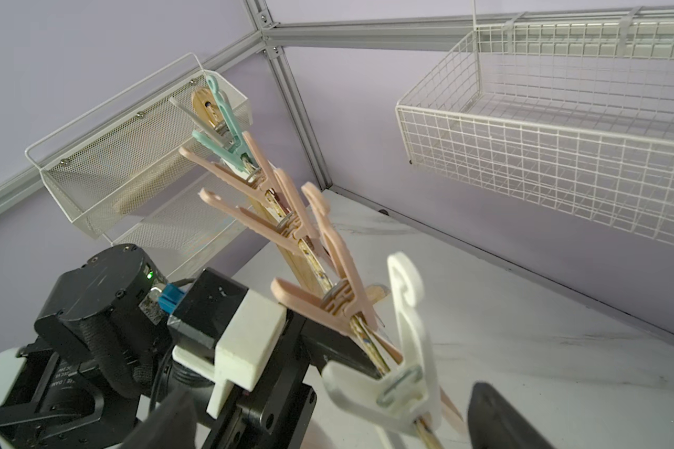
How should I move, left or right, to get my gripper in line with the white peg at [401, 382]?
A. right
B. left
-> A.
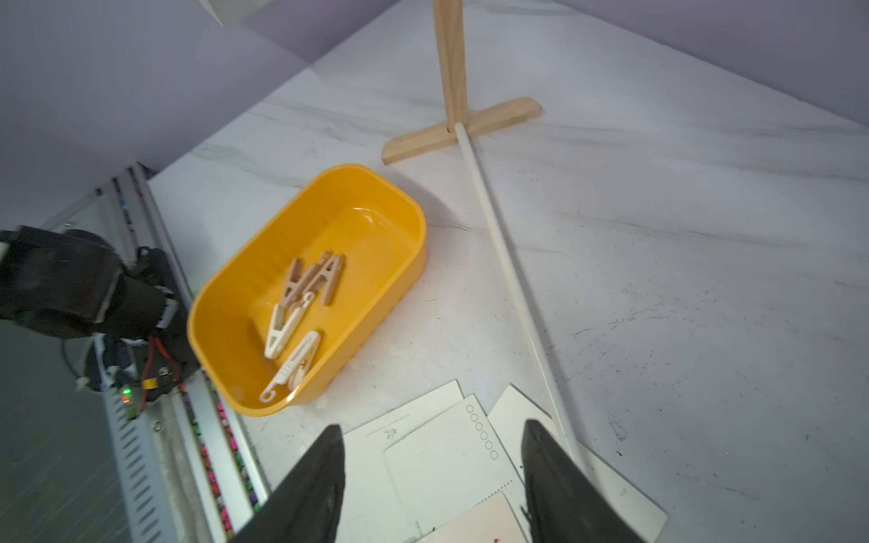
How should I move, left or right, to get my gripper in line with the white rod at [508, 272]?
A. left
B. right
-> B.
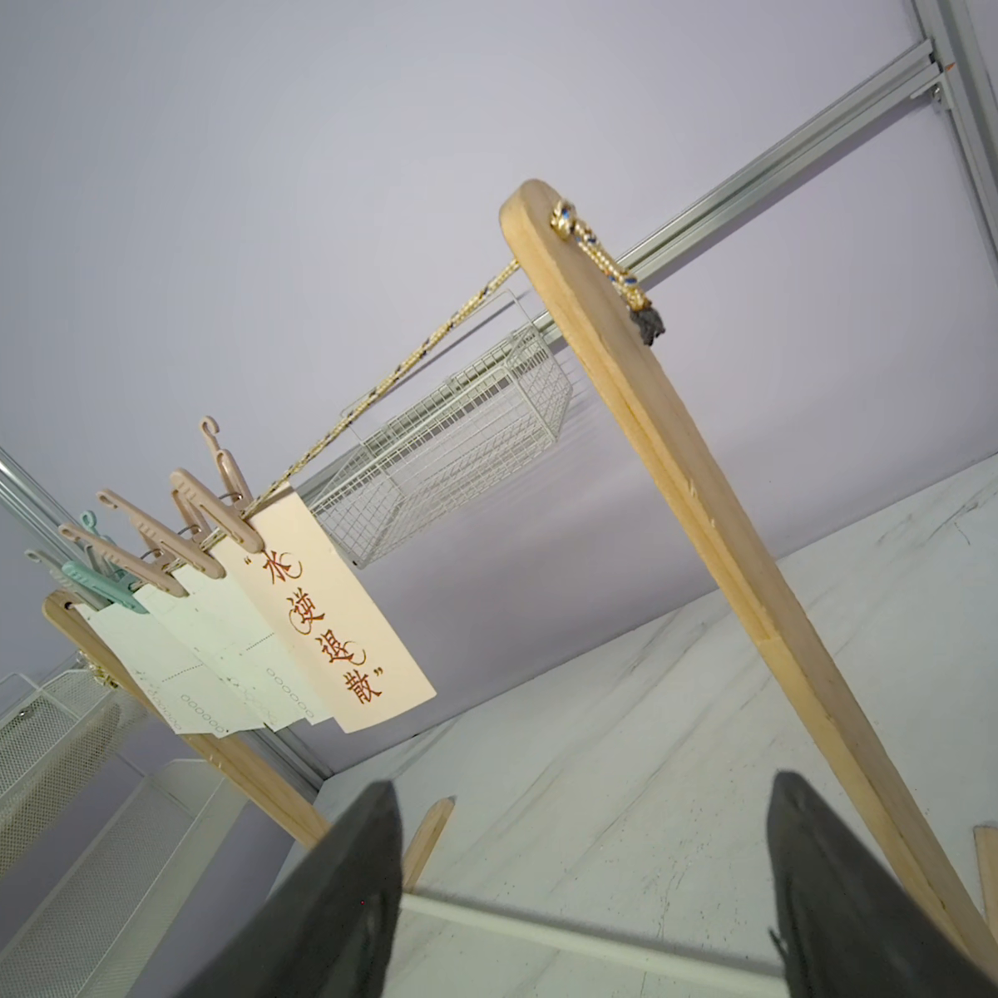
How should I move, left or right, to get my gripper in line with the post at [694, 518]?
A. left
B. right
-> B.
